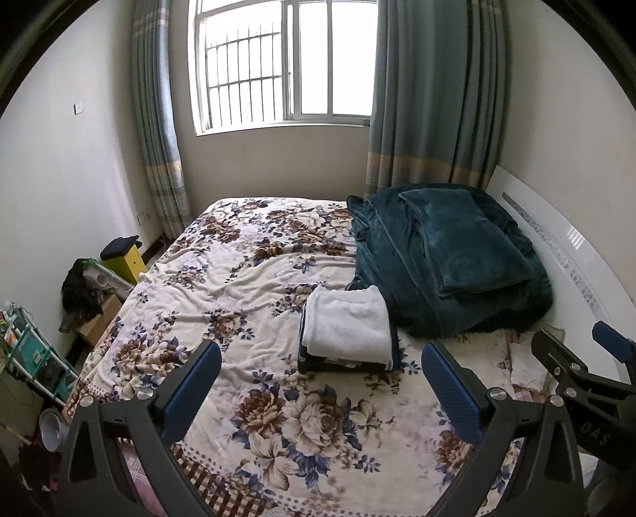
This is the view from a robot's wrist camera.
Tell me which of the surface at 386,431 and the surface at 374,326 is more distant from the lens.
The surface at 374,326.
Tell me which of the surface at 412,348 and the surface at 395,199 is more distant from the lens.
The surface at 395,199.
Tell me which of the surface at 420,283 and the surface at 373,101 is more distant from the lens.
The surface at 373,101.
How far from the camera would you say the surface at 192,151 is? [cm] No need to be exact.
173 cm.
